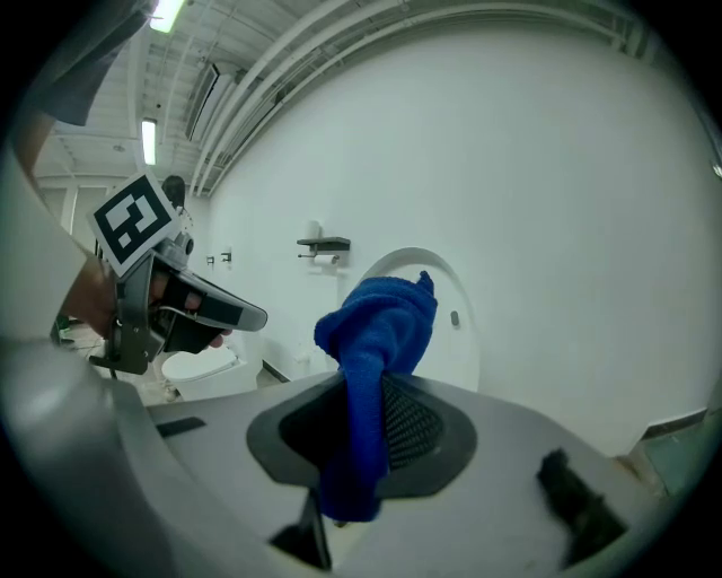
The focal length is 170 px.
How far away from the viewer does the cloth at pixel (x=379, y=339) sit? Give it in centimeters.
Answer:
~9.9 centimeters
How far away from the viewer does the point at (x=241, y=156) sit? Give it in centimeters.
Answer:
~163.9 centimeters
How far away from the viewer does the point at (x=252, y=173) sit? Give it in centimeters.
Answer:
~141.4 centimeters
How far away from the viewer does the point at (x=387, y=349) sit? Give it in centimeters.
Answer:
~9.8 centimeters
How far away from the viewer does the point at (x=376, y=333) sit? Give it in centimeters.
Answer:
~10.1 centimeters
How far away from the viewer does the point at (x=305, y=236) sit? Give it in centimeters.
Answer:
~82.3 centimeters
